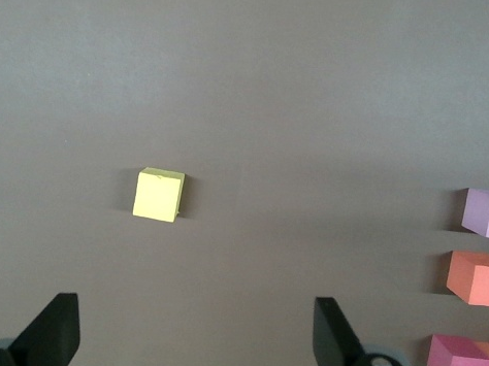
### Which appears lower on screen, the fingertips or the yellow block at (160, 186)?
In the photo, the fingertips appear lower than the yellow block at (160, 186).

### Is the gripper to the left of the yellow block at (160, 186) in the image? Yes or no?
No

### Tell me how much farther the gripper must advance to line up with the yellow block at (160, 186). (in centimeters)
Roughly 40.0 cm ahead of the tips.

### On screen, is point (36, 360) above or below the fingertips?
Point (36, 360) appears below the fingertips in the photo.

